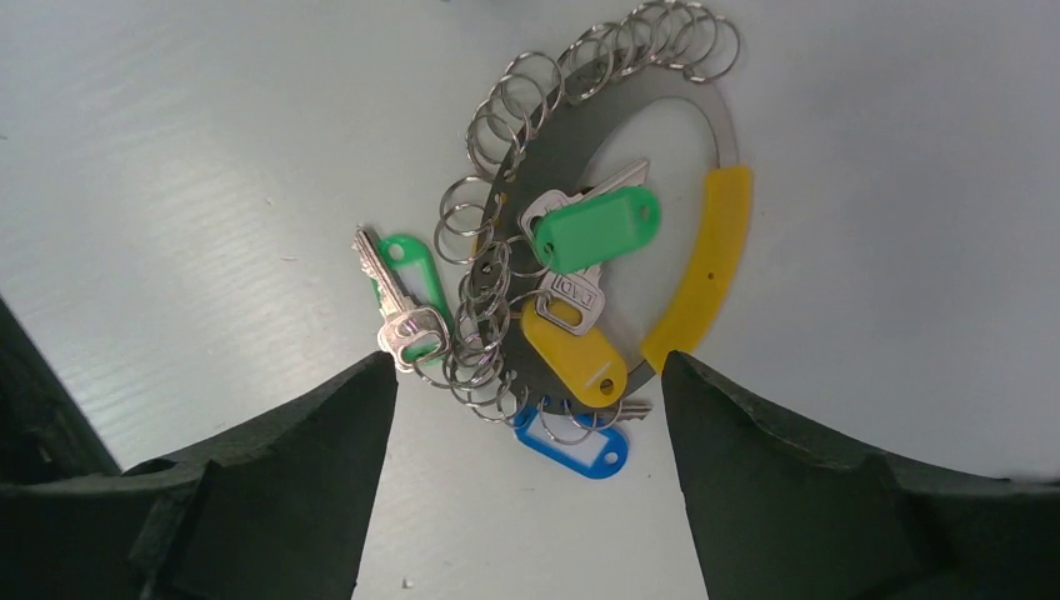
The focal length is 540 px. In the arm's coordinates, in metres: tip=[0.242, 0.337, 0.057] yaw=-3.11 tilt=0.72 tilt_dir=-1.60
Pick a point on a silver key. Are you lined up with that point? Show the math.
Silver key: pixel (414, 324)
Going straight down, the gripper lands at: (522, 330)
Gap right in the image ≈ -0.038 m
Gap up in the image ≈ 0.000 m
Image right, in the arm's axes = (cos(yaw), sin(yaw)) = (cos(-3.11), sin(-3.11)) = (-1.000, -0.032)
Image up, in the arm's axes = (-sin(yaw), cos(yaw)) = (0.032, -1.000)
Move = gap right · image right + gap up · image up = -0.038 · (-1.000, -0.032) + 0.000 · (0.032, -1.000) = (0.038, 0.001) m
Target = tip + move = (0.242, 0.337) + (0.038, 0.001) = (0.280, 0.338) m
Length of the move = √(0.038² + 0.001²) = 0.038 m
Lined up (within 0.02 m)? 0.038 ≥ 0.02, so no
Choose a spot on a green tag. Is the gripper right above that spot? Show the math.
Green tag: pixel (605, 225)
Going straight down, the gripper lands at: (522, 330)
Gap right in the image ≈ 0.030 m
Gap up in the image ≈ 0.035 m
Image right, in the arm's axes = (cos(yaw), sin(yaw)) = (cos(-3.11), sin(-3.11)) = (-1.000, -0.032)
Image up, in the arm's axes = (-sin(yaw), cos(yaw)) = (0.032, -1.000)
Move = gap right · image right + gap up · image up = 0.030 · (-1.000, -0.032) + 0.035 · (0.032, -1.000) = (-0.029, -0.036) m
Target = tip + move = (0.242, 0.337) + (-0.029, -0.036) = (0.213, 0.301) m
Length of the move = √((-0.029)² + (-0.036)²) = 0.046 m
Lined up (within 0.02 m)? 0.046 ≥ 0.02, so no
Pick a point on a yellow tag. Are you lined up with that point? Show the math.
Yellow tag: pixel (583, 359)
Going straight down, the gripper lands at: (522, 330)
Gap right in the image ≈ 0.022 m
Gap up in the image ≈ -0.012 m
Image right, in the arm's axes = (cos(yaw), sin(yaw)) = (cos(-3.11), sin(-3.11)) = (-1.000, -0.032)
Image up, in the arm's axes = (-sin(yaw), cos(yaw)) = (0.032, -1.000)
Move = gap right · image right + gap up · image up = 0.022 · (-1.000, -0.032) + (-0.012) · (0.032, -1.000) = (-0.022, 0.011) m
Target = tip + move = (0.242, 0.337) + (-0.022, 0.011) = (0.220, 0.348) m
Length of the move = √((-0.022)² + 0.011²) = 0.025 m
Lined up (within 0.02 m)? 0.025 ≥ 0.02, so no
